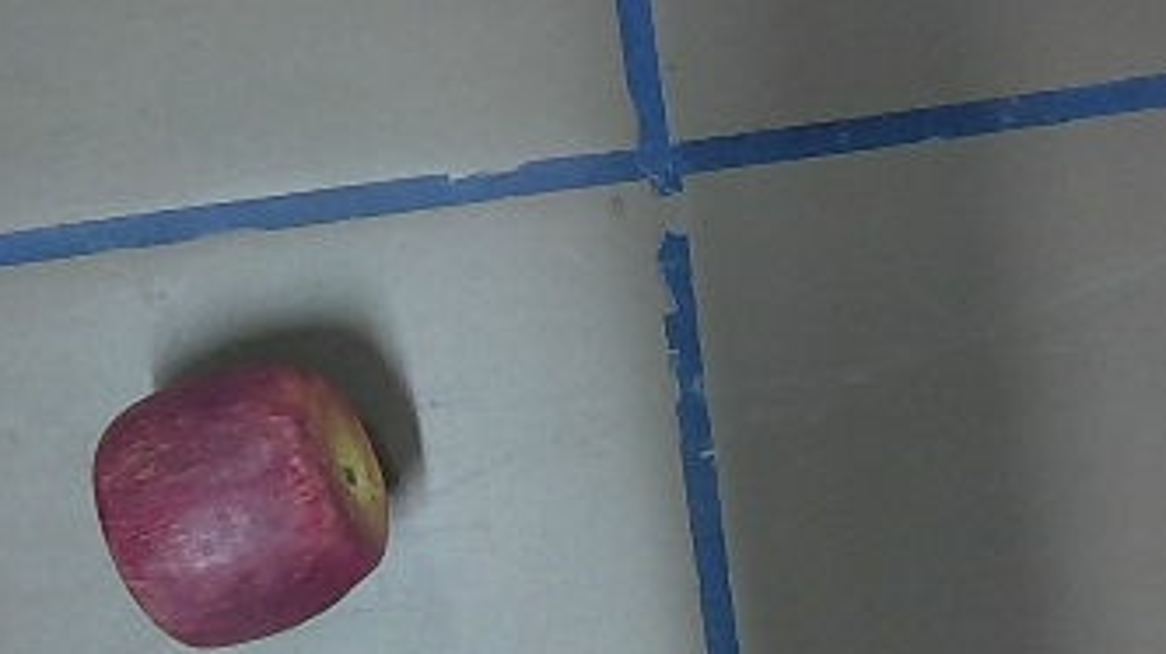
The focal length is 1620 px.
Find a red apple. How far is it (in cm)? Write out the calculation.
Position in the image: (239, 484)
Edges: (109, 547), (374, 459)
Size in pixels = sqrt((374 - 109)**2 + (547 - 459)**2) = 279 px
True size ~ 7.7 cm
Distance = focal length * true size / size in pixels = 1620 * 7.7 / 279 = 44.7 cm
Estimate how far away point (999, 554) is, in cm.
50.0
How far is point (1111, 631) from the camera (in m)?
0.503
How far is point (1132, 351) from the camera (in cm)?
48.9
